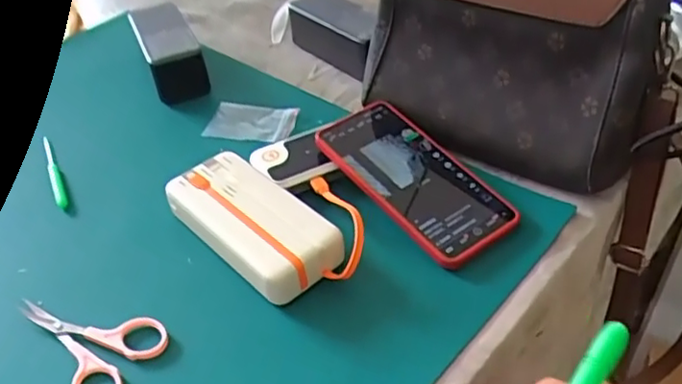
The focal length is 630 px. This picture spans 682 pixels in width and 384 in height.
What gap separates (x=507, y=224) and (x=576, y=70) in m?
0.121

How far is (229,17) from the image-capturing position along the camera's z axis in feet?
2.555

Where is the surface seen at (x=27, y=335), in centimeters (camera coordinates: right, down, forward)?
(-21.1, 9.6, 42.6)

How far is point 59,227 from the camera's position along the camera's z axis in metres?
0.512

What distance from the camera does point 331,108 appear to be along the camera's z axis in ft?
1.972

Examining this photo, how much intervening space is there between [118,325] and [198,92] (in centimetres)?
28.3

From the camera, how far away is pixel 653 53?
0.455 meters

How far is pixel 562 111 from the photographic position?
47.5cm

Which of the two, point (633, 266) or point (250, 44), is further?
point (250, 44)

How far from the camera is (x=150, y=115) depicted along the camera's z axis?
62.8 centimetres

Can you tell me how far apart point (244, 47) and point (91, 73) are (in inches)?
8.09

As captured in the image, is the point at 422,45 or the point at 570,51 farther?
the point at 422,45

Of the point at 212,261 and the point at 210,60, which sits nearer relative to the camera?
the point at 212,261

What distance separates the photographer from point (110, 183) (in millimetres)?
551

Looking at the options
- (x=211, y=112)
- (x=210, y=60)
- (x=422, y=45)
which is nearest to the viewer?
(x=422, y=45)

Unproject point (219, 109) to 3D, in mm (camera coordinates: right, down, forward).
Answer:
(-118, -80, 618)

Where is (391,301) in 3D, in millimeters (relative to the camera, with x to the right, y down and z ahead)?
(35, 76, 436)

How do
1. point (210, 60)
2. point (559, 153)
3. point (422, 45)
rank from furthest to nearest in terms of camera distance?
point (210, 60), point (422, 45), point (559, 153)

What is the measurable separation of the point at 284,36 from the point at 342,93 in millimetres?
136

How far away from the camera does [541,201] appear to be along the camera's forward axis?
0.491 metres

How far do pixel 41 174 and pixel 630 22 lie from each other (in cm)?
48.7

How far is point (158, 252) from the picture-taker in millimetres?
484

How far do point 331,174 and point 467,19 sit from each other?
0.160 m
